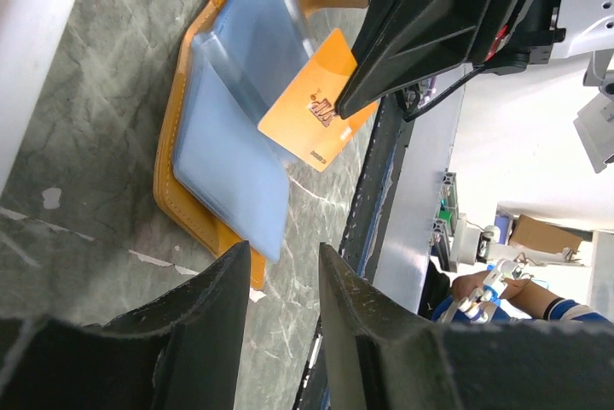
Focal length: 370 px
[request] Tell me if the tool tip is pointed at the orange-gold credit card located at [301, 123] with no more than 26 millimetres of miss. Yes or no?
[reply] Yes.
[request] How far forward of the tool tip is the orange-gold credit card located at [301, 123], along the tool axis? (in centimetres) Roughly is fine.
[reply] That'd be 7 centimetres.
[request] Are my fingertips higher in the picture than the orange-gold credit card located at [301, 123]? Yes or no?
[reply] No.
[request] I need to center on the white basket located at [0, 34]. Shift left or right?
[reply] I'd say left.
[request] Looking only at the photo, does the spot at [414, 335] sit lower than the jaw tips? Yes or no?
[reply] Yes.
